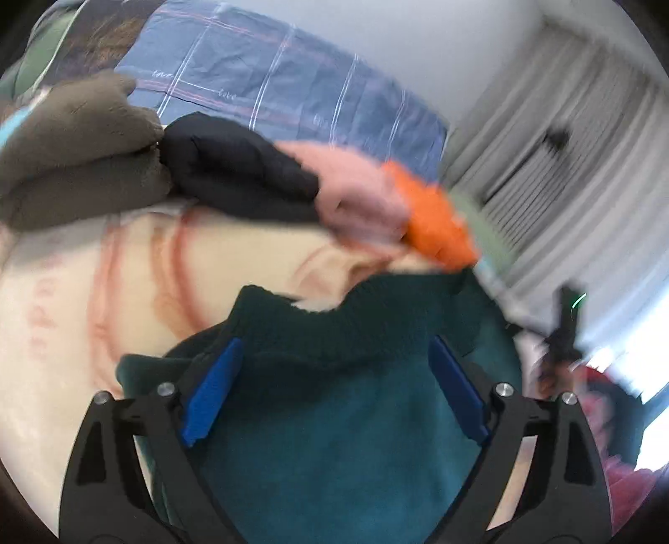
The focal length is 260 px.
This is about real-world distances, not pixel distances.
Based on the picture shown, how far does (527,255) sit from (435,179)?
2.245ft

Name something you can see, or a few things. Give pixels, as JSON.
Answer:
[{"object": "dark teal fleece garment", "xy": [335, 440]}]

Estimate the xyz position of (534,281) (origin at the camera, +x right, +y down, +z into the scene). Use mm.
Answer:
(1118, 75, 1114)

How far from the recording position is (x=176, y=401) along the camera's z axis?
0.209ft

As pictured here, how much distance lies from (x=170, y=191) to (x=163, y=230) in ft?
0.195

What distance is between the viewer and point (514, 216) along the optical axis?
116.9 cm

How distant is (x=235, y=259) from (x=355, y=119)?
0.931 m

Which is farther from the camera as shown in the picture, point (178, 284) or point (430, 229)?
point (430, 229)

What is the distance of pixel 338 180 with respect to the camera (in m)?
0.372

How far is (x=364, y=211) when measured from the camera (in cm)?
42.3

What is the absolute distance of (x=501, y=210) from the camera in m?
1.248

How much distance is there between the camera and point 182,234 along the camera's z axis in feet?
0.797

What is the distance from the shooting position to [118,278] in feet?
0.570

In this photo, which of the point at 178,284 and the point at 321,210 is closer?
the point at 178,284

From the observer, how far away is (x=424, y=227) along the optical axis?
483 mm

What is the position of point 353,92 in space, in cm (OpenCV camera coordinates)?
(8.4, -73.6, 89.5)

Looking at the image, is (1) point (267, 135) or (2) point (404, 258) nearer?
(2) point (404, 258)

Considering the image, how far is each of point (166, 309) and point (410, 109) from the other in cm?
130.6
